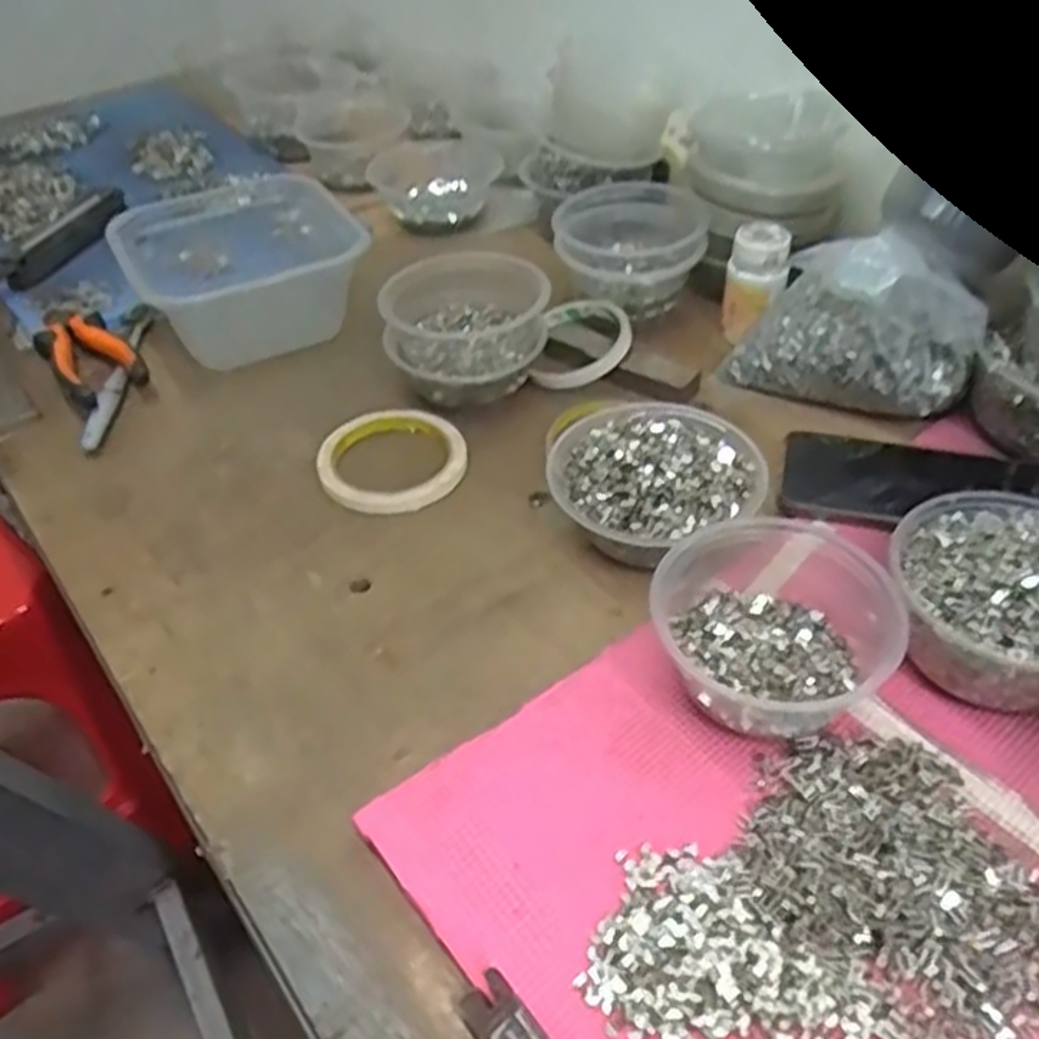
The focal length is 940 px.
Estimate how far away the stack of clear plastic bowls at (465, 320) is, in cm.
66.6
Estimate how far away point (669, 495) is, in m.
0.521
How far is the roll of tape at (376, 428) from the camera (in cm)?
63.2
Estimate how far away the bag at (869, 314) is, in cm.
62.5
